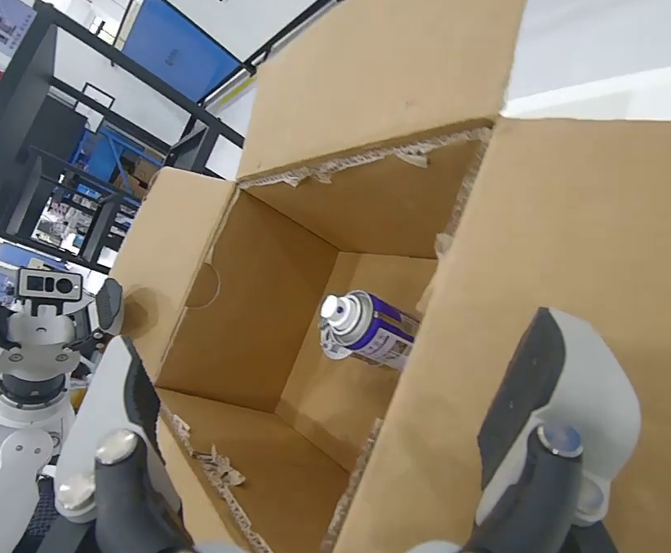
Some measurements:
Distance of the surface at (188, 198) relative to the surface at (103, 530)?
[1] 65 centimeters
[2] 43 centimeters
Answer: 2
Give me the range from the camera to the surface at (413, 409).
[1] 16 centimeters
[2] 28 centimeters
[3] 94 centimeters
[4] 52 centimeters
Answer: 1
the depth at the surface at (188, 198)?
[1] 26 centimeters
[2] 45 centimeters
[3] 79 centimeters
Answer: 2
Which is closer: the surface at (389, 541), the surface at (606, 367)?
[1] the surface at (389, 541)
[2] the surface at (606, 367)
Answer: 2
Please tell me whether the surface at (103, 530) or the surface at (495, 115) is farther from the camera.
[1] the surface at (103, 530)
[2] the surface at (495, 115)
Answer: 2
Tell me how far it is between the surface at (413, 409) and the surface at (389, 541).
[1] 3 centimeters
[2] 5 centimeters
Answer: 2
